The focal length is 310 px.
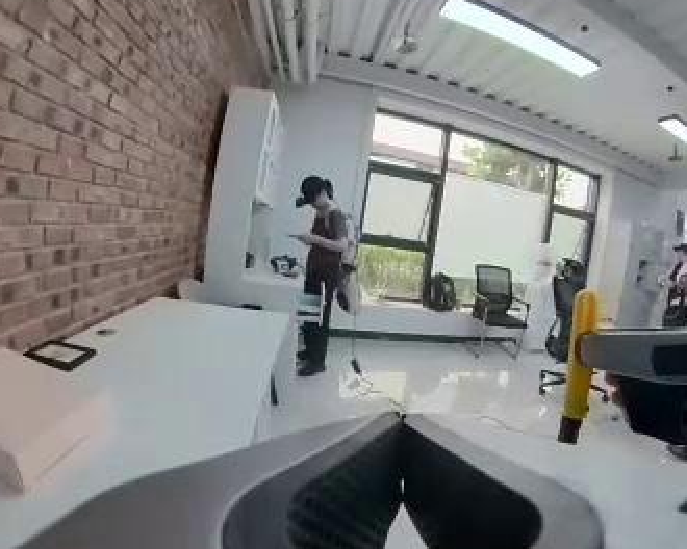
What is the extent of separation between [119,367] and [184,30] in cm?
136.7

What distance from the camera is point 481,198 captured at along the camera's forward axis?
3757 millimetres

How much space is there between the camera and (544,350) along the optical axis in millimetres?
3498

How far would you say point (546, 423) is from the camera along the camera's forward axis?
1948 millimetres

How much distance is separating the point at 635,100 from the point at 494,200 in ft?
6.938

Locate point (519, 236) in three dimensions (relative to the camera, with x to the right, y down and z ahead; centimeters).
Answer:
(241.6, -53.5, 386.9)

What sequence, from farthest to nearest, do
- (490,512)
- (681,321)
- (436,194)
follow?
(436,194) > (681,321) > (490,512)

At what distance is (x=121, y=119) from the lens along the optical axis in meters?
0.928

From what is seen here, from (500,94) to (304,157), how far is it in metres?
2.427

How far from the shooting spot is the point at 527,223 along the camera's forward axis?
3.861 m

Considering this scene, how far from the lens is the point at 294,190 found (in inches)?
126.45

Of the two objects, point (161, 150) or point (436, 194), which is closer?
point (161, 150)

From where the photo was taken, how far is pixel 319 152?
3205 millimetres

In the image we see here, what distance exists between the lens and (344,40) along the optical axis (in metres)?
2.722

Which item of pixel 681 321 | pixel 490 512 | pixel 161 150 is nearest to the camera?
pixel 490 512

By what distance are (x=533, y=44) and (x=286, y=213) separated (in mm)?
2637

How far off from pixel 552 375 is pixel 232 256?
9.955ft

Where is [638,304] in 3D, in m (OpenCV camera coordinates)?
(4.452, 0.501, 3.518)

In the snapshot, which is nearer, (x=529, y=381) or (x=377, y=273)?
(x=529, y=381)

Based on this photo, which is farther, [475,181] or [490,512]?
[475,181]

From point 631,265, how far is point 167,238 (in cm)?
540.4

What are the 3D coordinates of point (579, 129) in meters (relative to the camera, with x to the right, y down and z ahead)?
(3.221, -2.046, 3.345)

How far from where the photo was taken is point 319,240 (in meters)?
2.373
